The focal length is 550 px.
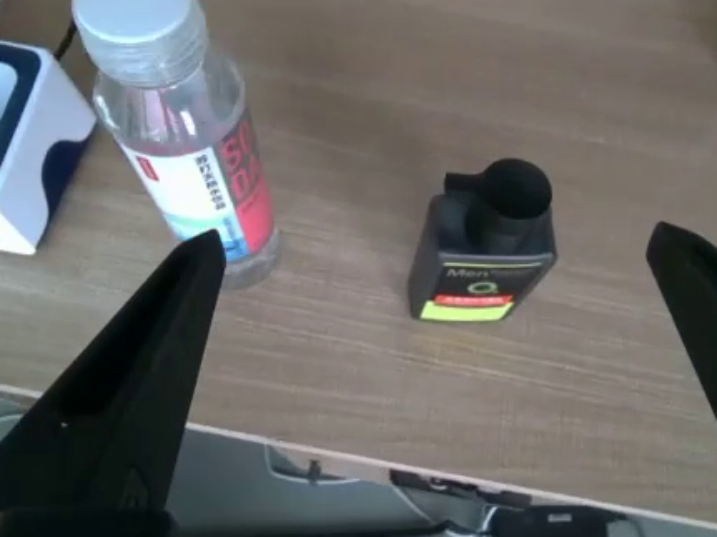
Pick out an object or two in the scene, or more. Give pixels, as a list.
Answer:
- water bottle (185,133)

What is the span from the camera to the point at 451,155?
36.9 cm

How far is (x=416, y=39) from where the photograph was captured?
402mm

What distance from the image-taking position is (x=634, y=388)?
31.5cm

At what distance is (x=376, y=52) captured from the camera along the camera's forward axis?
1.301ft

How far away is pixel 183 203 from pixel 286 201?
11.7 cm

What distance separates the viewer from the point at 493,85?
1.283ft

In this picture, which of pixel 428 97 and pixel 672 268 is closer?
pixel 672 268

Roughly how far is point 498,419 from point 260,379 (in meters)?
0.138

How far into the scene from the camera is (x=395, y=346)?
0.320m

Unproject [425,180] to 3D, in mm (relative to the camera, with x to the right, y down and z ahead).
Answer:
(45, -59, 361)

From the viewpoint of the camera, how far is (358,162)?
0.364m

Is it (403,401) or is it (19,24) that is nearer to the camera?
(403,401)

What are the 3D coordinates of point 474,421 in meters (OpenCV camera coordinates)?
(0.067, 0.088, 0.306)

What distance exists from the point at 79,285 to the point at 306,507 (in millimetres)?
672

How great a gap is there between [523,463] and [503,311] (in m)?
0.086

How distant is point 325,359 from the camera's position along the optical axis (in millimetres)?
316

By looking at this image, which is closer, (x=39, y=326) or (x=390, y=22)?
(x=39, y=326)
